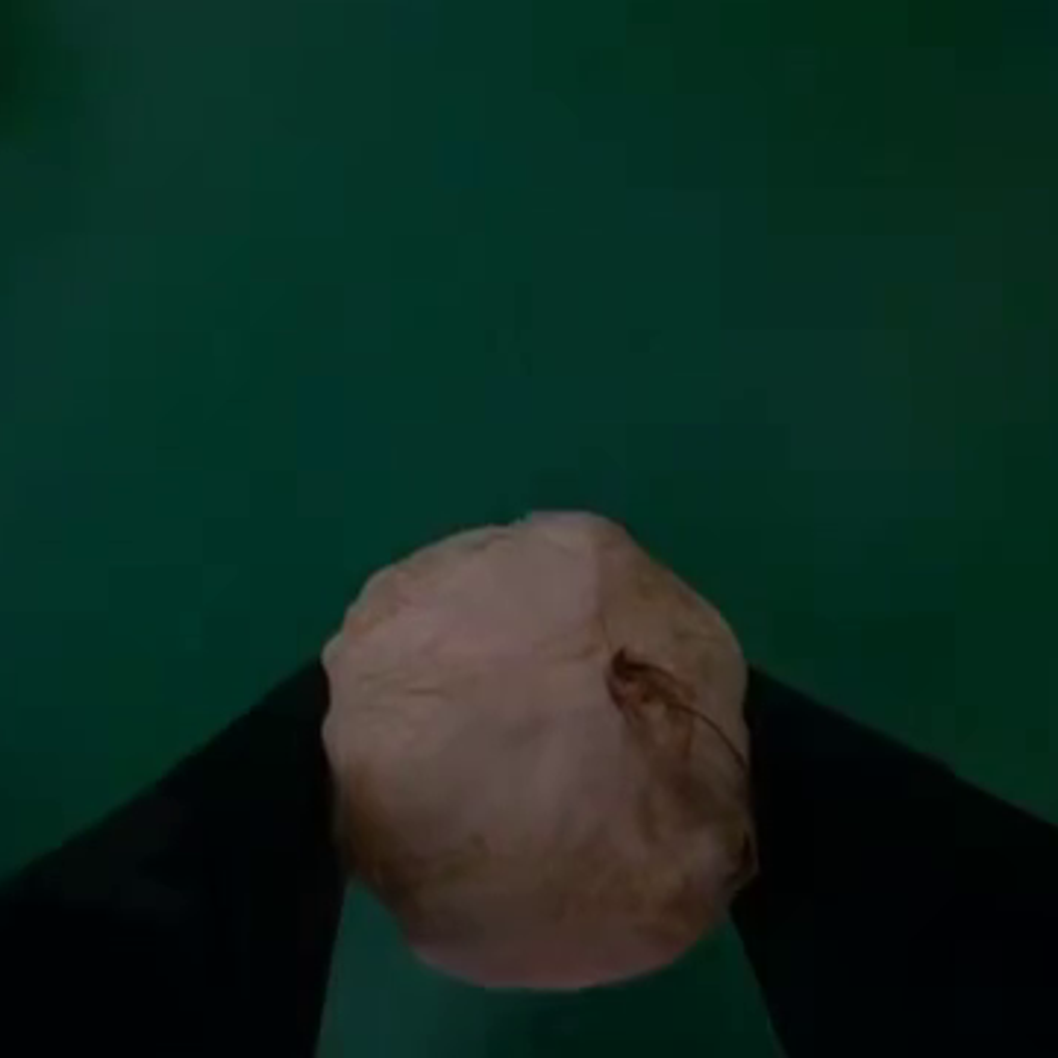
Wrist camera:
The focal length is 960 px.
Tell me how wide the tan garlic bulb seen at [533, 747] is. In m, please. 0.038 meters
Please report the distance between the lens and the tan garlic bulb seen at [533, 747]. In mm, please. 78 millimeters
